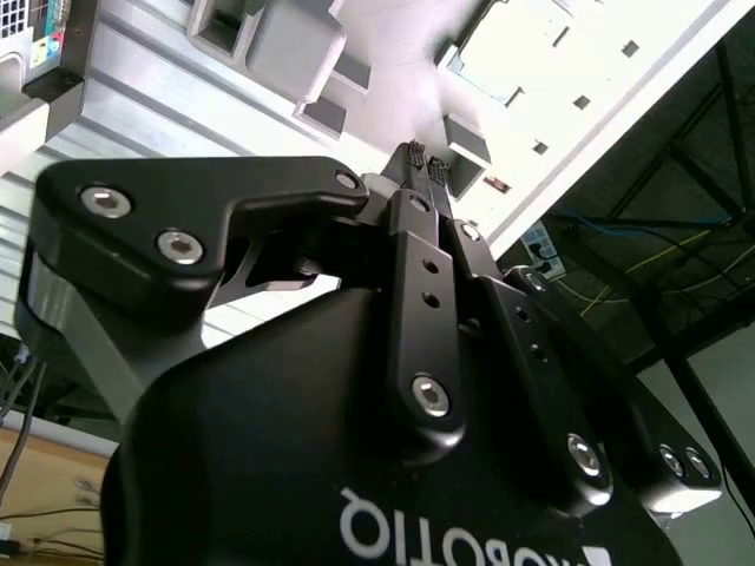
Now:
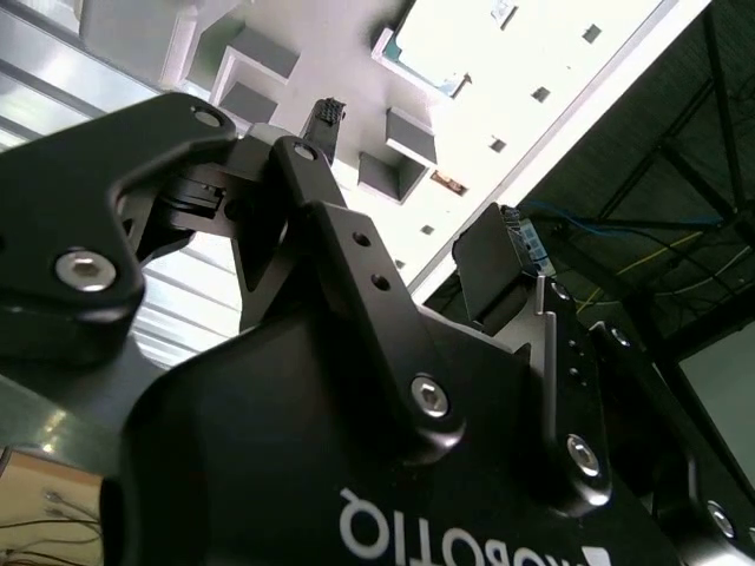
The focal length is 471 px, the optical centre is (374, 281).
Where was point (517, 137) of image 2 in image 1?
[558, 140]
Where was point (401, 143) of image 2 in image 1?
[463, 146]
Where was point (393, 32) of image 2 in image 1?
[458, 49]
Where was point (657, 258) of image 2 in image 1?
[666, 257]
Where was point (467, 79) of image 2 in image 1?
[520, 90]
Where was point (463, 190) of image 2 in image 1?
[506, 188]
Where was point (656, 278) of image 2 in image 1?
[664, 277]
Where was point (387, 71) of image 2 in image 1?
[449, 82]
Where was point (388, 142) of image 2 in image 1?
[451, 145]
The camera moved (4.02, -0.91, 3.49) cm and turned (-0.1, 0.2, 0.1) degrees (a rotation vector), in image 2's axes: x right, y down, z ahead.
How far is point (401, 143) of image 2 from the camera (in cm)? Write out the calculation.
Match in image 1: (463, 146)
Lens distortion: small
Corrected for the turn = (463, 146) rotated by (0.1, -0.2, -0.1) degrees = (461, 145)
Parallax in x = 461 − 401 = 60 px
Pixels from centre = 461 − 374 = 87 px
Depth = (focal length × move right − pixels from centre × move ahead) ÷ parallax = (471 × 4.02 − 87 × 3.49) ÷ 60 = (1893.42 − 303.63) ÷ 60 = 1589.79 ÷ 60 = 26.5 cm
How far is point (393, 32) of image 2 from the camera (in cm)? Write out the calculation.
Match in image 1: (458, 49)
Lens distortion: small
Corrected for the turn = (458, 49) rotated by (0.1, -0.2, -0.1) degrees = (456, 48)
Parallax in x = 456 − 393 = 63 px
Pixels from centre = 456 − 374 = 82 px
Depth = (focal length × move right − pixels from centre × move ahead) ÷ parallax = (471 × 4.02 − 82 × 3.49) ÷ 63 = (1893.42 − 286.18) ÷ 63 = 1607.24 ÷ 63 = 25.5 cm
